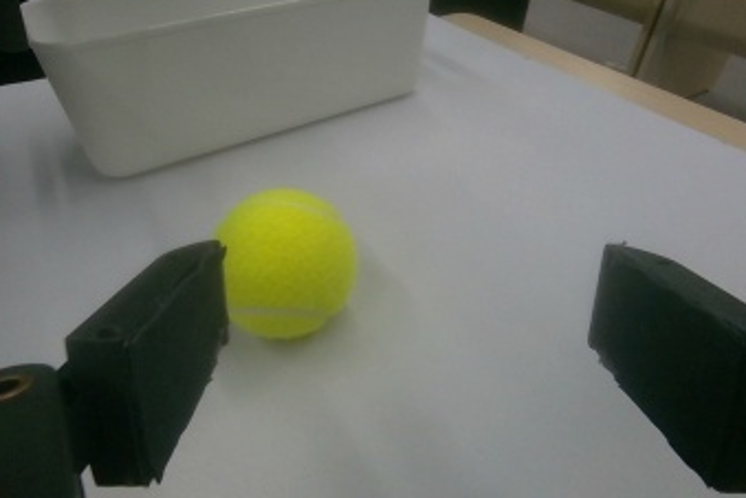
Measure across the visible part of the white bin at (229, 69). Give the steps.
Real size ≈ 26.5 cm
Edge pixels: (48, 75), (419, 69)
Size in pixels = √((419 - 48)² + (75 - 69)²) = 371 px
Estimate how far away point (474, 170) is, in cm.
33.4
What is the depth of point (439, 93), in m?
0.420
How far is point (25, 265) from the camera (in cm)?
26.2
